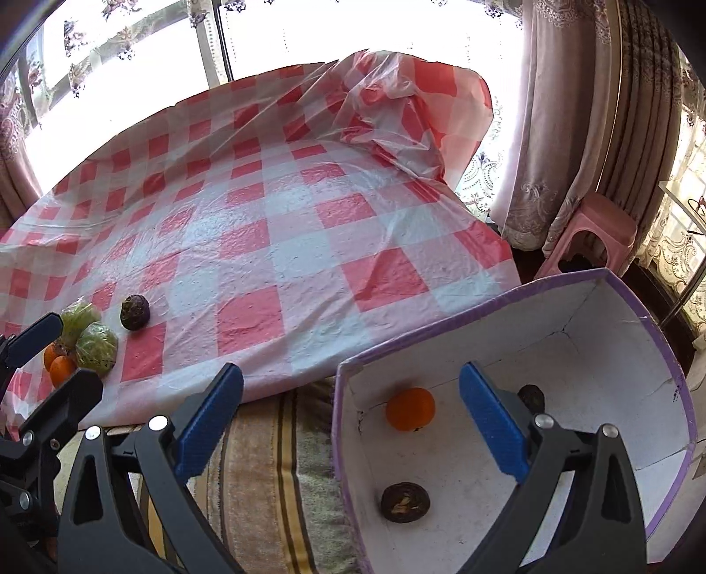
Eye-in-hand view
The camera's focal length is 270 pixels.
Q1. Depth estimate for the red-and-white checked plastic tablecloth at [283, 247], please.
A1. Around 25.6 centimeters.

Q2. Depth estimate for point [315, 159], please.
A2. Around 40.1 centimeters.

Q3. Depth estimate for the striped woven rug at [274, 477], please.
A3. Around 13.3 centimeters.

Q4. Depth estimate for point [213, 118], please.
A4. Around 46.7 centimeters.

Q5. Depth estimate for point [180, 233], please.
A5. Around 30.5 centimeters.

